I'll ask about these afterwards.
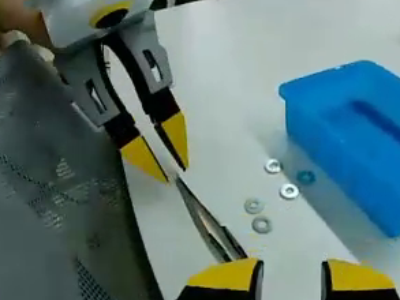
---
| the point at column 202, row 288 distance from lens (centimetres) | 8.5 |
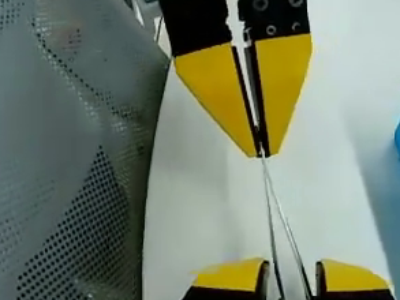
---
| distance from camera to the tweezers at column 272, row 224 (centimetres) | 13.9 |
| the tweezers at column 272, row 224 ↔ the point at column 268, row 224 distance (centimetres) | 1.0 |
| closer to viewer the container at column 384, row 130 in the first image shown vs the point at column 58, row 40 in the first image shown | point at column 58, row 40 in the first image shown |
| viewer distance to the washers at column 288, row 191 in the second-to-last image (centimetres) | 22.6 |
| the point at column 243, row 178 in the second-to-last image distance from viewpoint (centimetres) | 24.6 |
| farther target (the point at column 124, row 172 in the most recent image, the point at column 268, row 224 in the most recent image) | point at column 124, row 172 in the most recent image |
